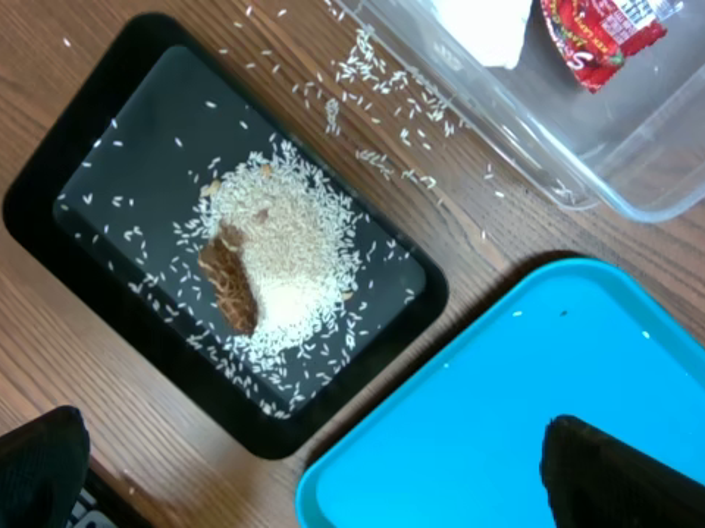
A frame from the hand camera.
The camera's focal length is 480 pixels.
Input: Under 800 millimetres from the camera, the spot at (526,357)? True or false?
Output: true
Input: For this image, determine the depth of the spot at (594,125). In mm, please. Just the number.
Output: 316
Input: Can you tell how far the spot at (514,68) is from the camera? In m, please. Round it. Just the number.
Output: 0.31
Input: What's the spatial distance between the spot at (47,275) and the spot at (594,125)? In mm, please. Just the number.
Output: 405
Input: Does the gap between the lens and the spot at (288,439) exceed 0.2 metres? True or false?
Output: true
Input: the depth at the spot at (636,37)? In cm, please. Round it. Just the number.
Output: 29
